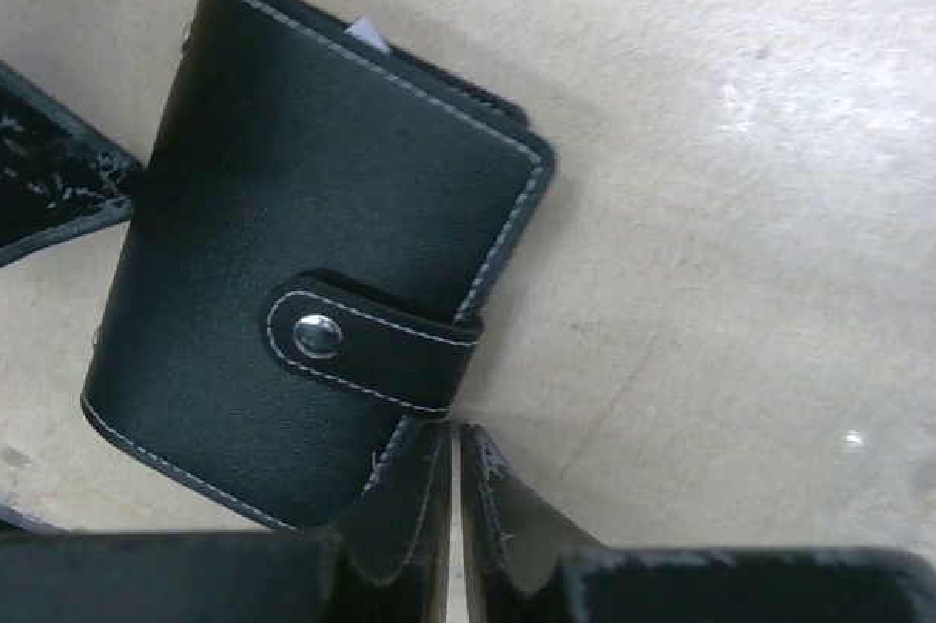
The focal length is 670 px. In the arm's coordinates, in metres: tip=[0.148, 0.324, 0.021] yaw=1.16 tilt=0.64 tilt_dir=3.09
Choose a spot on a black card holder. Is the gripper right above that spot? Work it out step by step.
Black card holder: at (349, 173)
Going straight down, the gripper lands at: (467, 430)
Gap right in the image ≈ -0.017 m
Gap up in the image ≈ 0.059 m
Image right, in the arm's axes = (cos(yaw), sin(yaw)) = (cos(1.16), sin(1.16)) = (0.399, 0.917)
Image up, in the arm's axes = (-sin(yaw), cos(yaw)) = (-0.917, 0.399)
Move = gap right × image right + gap up × image up = -0.017 × (0.399, 0.917) + 0.059 × (-0.917, 0.399) = (-0.061, 0.008) m
Goal = tip + move = (0.148, 0.324) + (-0.061, 0.008) = (0.087, 0.332) m
Distance to move = √((-0.061)² + 0.008²) = 0.062 m
Lined up (within 0.02 m)? 0.062 ≥ 0.02, so no
